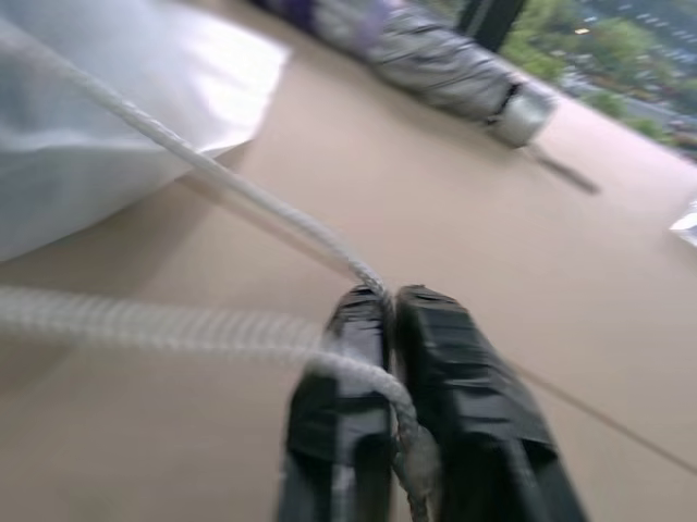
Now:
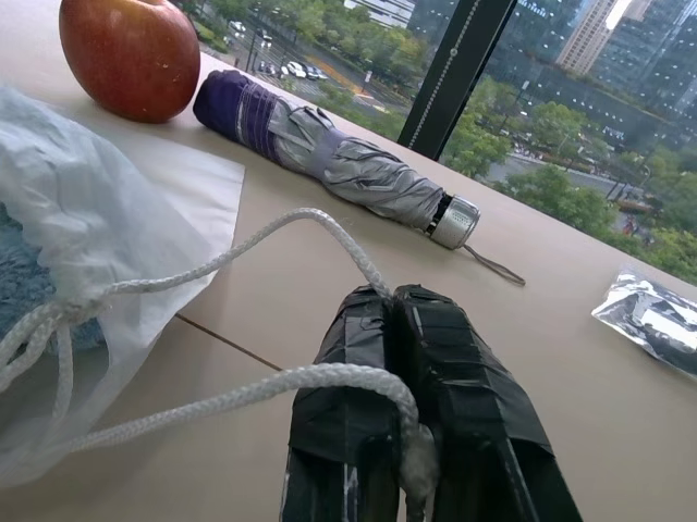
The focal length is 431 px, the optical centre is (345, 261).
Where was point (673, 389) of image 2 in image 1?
out of view
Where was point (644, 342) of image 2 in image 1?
out of view
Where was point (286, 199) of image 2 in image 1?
[326, 80]
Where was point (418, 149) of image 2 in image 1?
hidden
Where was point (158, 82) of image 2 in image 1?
out of view
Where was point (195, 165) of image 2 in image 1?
[220, 34]
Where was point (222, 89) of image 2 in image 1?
out of view
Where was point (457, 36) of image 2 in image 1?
out of view
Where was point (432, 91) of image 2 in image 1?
out of view
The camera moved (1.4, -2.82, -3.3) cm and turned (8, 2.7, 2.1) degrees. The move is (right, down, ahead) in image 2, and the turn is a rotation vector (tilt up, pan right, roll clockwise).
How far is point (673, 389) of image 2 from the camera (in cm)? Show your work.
Match in image 1: out of view, so can't triangulate
Depth ≈ 27.3 cm
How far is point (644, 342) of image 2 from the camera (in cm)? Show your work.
Match in image 1: out of view, so can't triangulate
Depth ≈ 30.1 cm
